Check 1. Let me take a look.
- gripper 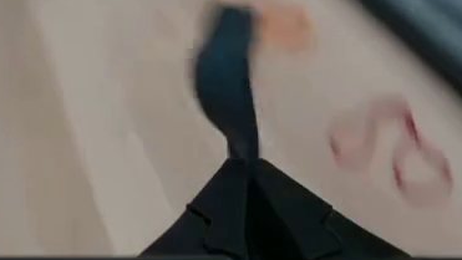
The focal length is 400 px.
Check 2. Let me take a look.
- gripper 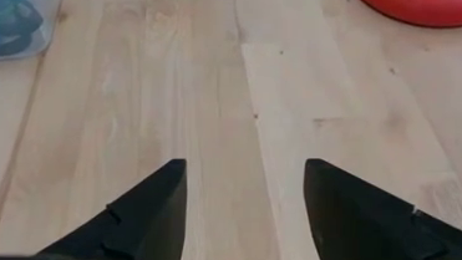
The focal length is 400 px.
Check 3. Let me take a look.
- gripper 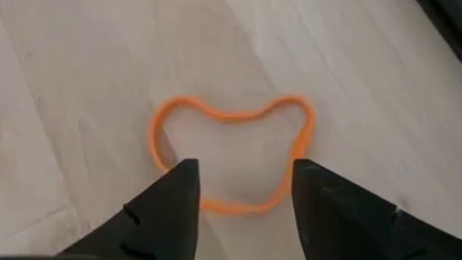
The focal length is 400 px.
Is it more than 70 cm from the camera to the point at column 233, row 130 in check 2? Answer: no
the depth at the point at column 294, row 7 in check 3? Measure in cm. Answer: The point at column 294, row 7 in check 3 sits about 16.0 cm away.
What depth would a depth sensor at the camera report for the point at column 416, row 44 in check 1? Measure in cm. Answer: Maybe 36.8 cm.
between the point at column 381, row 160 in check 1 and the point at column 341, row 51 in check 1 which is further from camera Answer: The point at column 341, row 51 in check 1, it's more distant.
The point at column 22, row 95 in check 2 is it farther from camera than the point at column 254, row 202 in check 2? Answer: yes
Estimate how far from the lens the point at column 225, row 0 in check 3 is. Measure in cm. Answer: Close to 16.4 cm.
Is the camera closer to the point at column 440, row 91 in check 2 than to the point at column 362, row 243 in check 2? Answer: no
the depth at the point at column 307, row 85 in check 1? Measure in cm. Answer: 34.9 cm or so.
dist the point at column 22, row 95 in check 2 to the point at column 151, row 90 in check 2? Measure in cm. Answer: The distance is about 11.2 cm.
